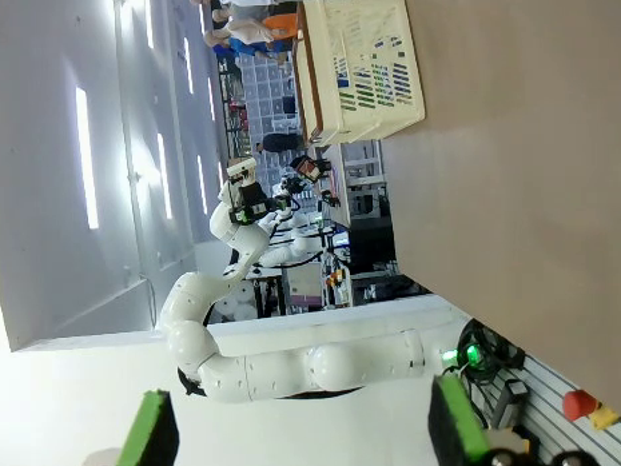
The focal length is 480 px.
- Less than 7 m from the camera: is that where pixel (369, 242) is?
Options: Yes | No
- Yes
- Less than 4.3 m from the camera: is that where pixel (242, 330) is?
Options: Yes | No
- Yes
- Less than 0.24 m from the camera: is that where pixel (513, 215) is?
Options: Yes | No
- No
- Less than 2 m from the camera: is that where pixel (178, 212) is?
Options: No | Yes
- No
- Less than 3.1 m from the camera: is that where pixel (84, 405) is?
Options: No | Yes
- Yes
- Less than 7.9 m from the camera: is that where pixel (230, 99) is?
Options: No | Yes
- Yes
